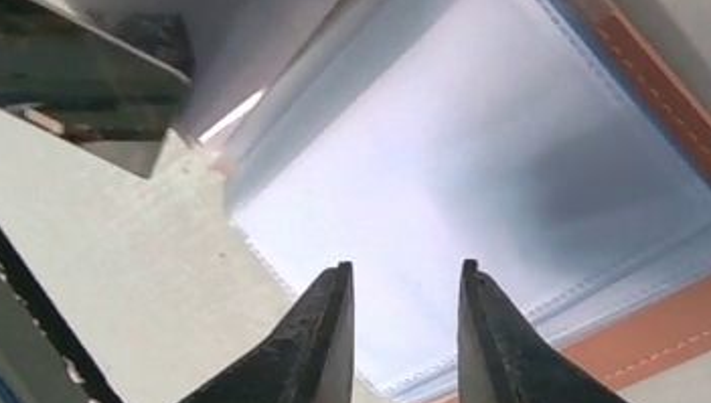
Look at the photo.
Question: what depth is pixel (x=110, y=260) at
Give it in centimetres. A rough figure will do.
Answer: 27cm.

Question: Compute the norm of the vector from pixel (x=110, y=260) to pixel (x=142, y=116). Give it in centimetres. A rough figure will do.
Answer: 9cm.

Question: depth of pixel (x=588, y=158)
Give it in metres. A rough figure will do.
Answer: 0.14m.

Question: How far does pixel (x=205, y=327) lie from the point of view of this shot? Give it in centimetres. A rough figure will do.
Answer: 25cm.

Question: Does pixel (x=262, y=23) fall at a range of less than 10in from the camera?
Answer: Yes.

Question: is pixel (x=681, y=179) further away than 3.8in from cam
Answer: Yes.

